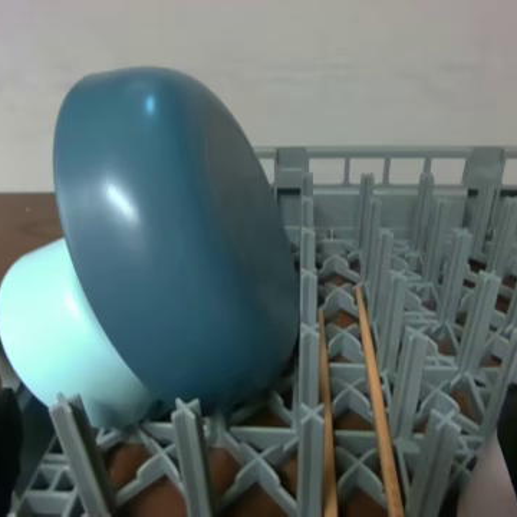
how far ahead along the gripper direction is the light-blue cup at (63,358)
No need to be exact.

11 cm

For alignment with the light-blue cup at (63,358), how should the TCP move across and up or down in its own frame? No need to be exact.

left by 10 cm, down by 7 cm

